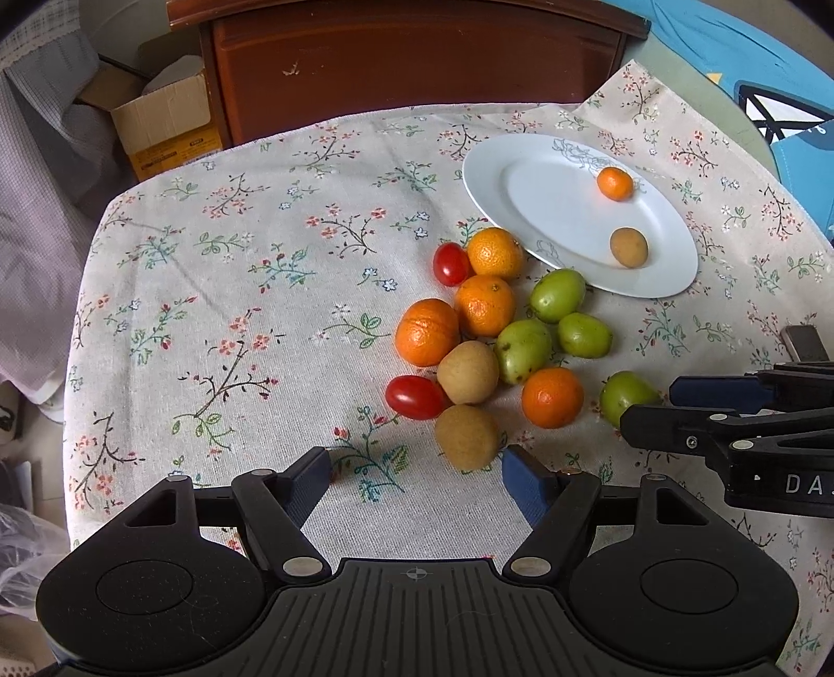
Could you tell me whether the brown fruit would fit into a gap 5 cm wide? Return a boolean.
true

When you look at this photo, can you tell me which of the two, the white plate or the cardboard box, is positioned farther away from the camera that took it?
the cardboard box

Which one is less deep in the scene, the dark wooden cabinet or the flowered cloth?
the flowered cloth

